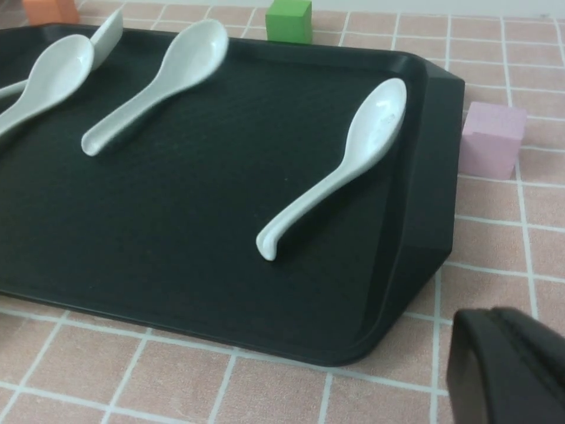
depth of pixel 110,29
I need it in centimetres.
Approximately 47.3 centimetres.
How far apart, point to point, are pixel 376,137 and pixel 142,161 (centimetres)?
Approximately 16.9 centimetres.
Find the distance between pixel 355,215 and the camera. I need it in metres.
Approximately 0.342 metres.
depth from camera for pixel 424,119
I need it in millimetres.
Approximately 370 millimetres.
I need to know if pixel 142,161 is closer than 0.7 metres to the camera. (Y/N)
Y.
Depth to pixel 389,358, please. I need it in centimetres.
Approximately 27.1 centimetres.
